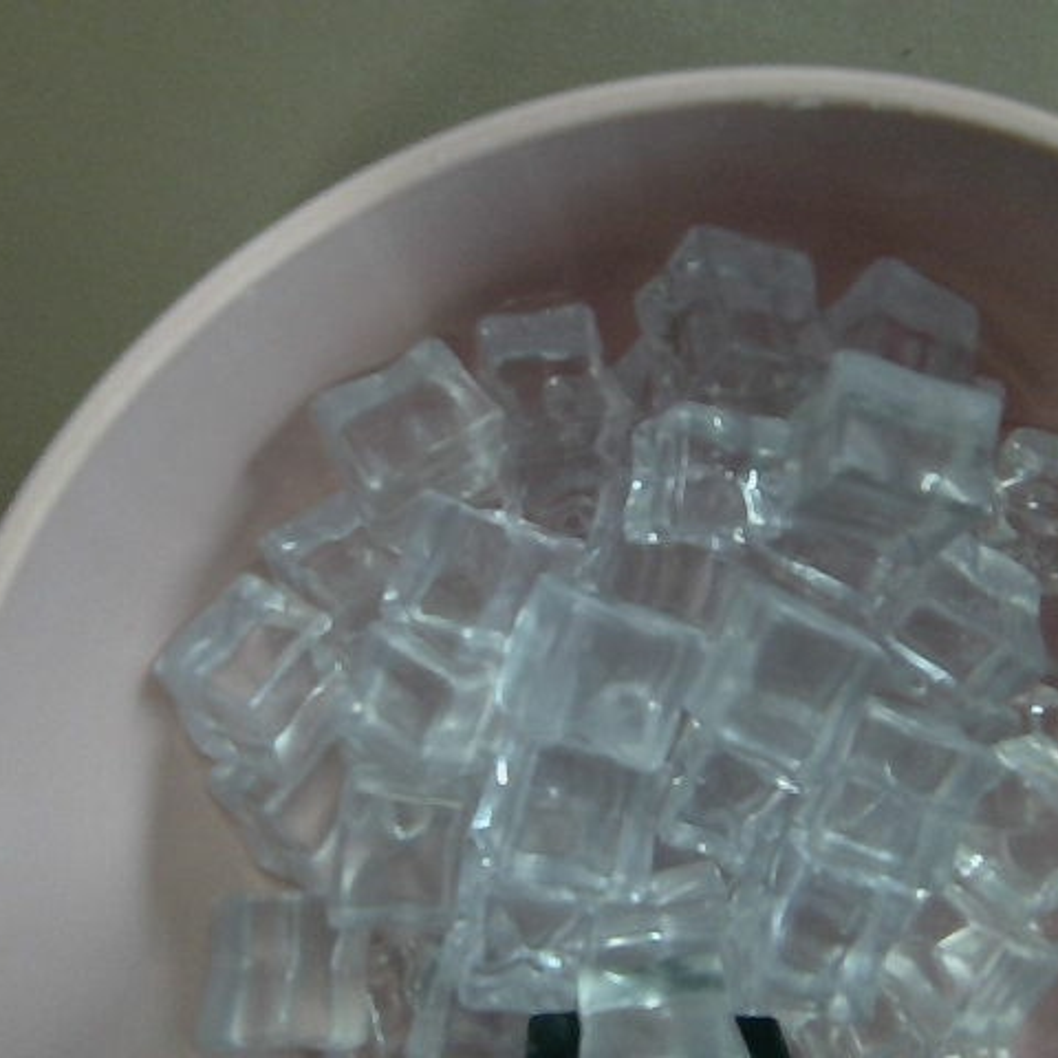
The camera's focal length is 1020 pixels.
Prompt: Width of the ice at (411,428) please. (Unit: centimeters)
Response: 2.6 centimetres

